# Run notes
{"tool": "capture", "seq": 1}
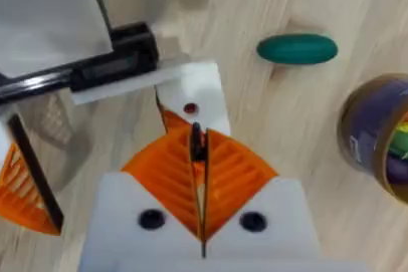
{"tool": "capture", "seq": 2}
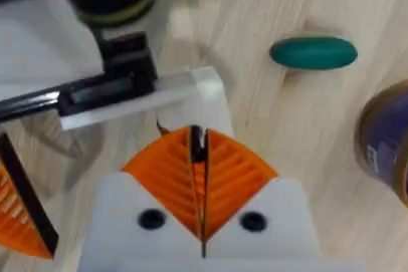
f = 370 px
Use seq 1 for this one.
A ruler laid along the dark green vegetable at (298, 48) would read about 9.0 centimetres.
